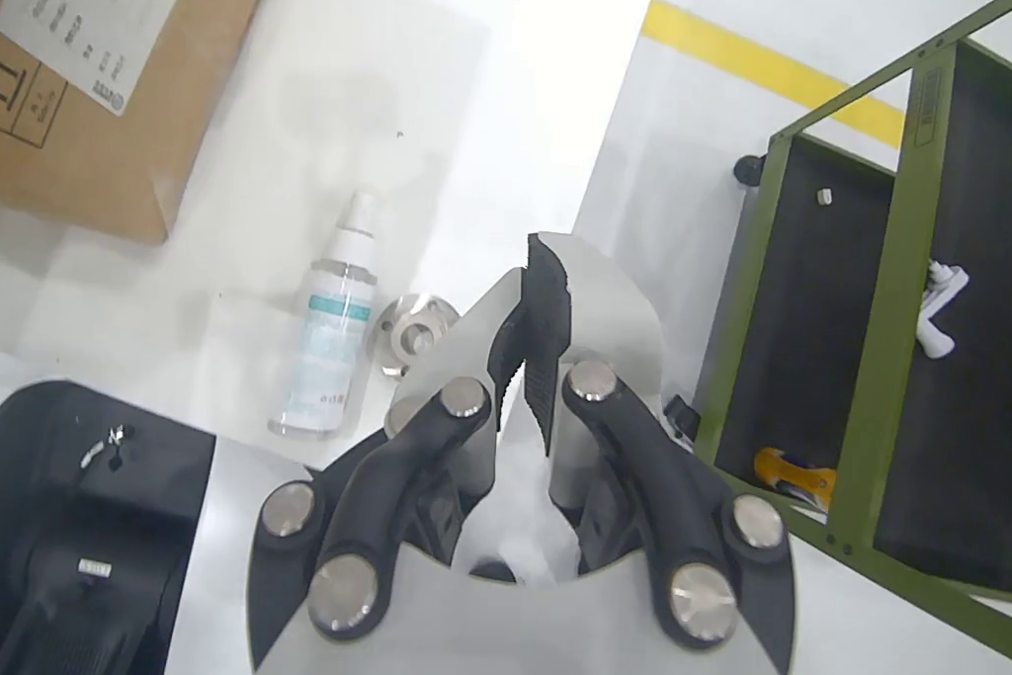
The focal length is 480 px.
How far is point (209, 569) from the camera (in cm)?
52.3
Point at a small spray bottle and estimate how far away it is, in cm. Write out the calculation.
Location: (329, 339)
Endpoints: (306, 432), (367, 193)
Span in the image = √((367 − 306)² + (432 − 193)²) = 247 px
Real span ≈ 14.0 cm
Distance from the camera = focal length × real span / span in the image = 480 × 14.0 / 247 = 27.2 cm
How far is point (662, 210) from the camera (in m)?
1.019
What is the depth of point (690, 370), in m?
0.990
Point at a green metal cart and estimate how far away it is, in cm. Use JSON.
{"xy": [956, 360], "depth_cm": 57.9}
